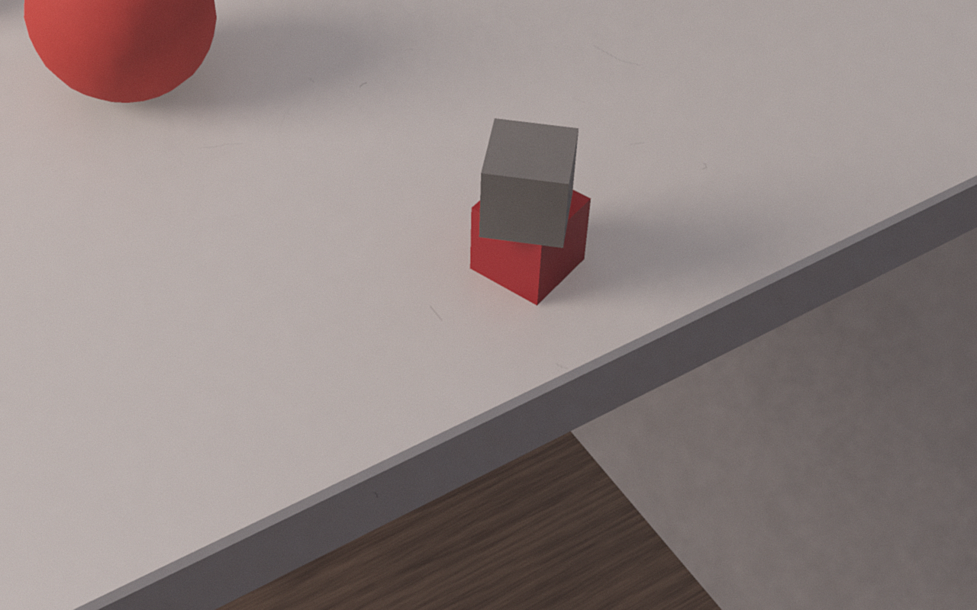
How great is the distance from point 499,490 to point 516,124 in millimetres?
982

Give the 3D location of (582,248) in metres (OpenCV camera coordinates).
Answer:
(0.030, -0.018, 0.433)

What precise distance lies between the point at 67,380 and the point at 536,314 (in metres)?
0.142

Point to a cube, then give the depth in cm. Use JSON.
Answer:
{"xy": [527, 182], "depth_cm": 38.7}

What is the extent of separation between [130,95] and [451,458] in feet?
0.585

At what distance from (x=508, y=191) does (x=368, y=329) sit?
64mm

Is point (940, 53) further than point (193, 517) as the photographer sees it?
Yes

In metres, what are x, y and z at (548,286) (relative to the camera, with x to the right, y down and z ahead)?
(0.019, -0.006, 0.424)

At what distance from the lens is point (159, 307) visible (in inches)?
16.49

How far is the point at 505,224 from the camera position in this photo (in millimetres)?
400

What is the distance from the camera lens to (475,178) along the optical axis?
0.464 meters

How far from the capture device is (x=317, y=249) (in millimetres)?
438

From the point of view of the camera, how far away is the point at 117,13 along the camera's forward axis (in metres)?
0.444

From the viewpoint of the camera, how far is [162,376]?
400 millimetres

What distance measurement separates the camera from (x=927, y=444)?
0.910 meters

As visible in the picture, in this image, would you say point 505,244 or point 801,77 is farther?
point 801,77

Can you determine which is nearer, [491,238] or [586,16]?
[491,238]

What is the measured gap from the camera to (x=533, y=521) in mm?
1330
